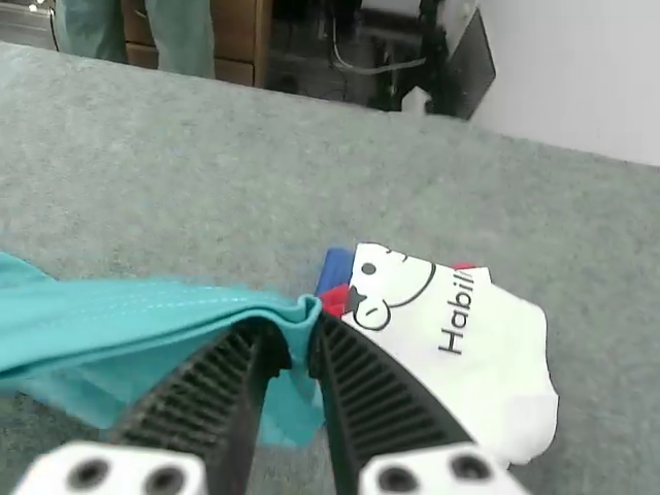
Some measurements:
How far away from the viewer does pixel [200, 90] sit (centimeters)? 50.7cm
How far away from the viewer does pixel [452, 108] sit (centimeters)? 136.9cm
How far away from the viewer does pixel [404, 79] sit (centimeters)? 154.1cm
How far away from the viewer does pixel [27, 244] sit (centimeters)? 40.1cm
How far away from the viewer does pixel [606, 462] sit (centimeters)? 36.2cm
